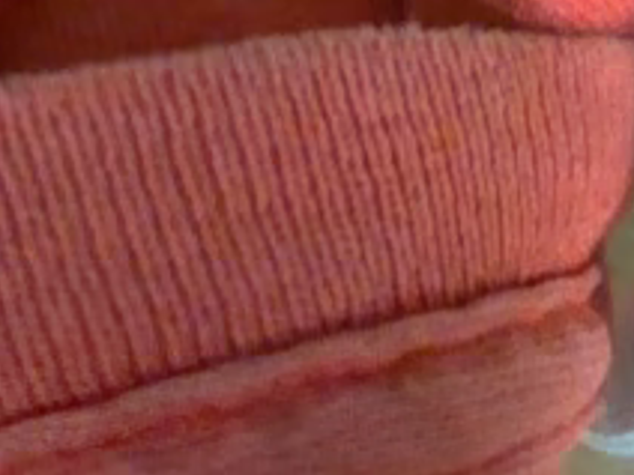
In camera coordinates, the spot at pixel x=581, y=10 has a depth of 0.094 m.
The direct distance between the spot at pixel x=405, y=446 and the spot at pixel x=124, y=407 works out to 0.025 m.
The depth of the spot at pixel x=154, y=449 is 0.082 m.
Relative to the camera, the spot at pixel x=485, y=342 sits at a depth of 0.090 m.
